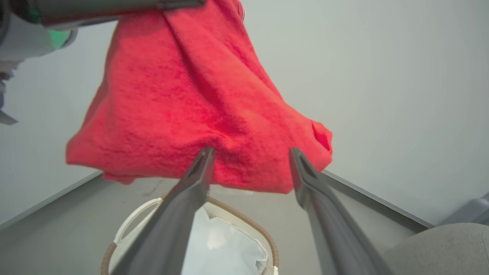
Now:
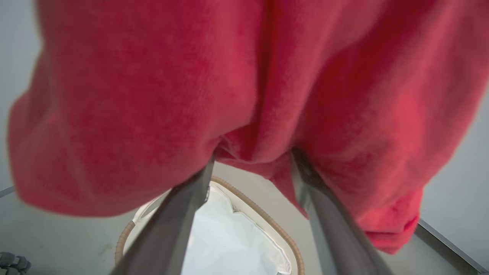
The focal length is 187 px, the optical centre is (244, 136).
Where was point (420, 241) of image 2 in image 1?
[378, 215]
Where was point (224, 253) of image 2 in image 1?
[208, 260]
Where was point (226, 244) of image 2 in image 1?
[209, 251]
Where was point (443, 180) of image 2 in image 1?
[377, 157]
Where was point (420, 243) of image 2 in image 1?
[378, 216]
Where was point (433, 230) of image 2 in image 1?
[383, 202]
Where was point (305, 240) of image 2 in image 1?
[281, 234]
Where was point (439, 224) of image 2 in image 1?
[386, 196]
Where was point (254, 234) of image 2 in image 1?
[232, 234]
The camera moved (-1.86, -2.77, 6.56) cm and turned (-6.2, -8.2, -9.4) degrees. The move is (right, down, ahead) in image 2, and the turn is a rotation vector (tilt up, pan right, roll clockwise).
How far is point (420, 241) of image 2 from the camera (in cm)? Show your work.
Match in image 1: (378, 215)
Lens distortion: too large to triangulate
Depth: about 52.8 cm
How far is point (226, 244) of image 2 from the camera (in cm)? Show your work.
Match in image 1: (209, 251)
Lens distortion: small
With the camera's turn undone = (209, 251) rotated by (6.2, 8.2, 9.4) degrees = (222, 218)
Shift in y = 218 - 244 = -26 px
Pixels from centre = 218 - 136 = 82 px
Depth = (focal length * move down - pixels from centre * move ahead) / shift = (187 * (-2.77) - 82 * 6.56) / (-26) = (-517.99 - 537.92) / (-26) = -1055.91 / (-26) = 40.6 cm
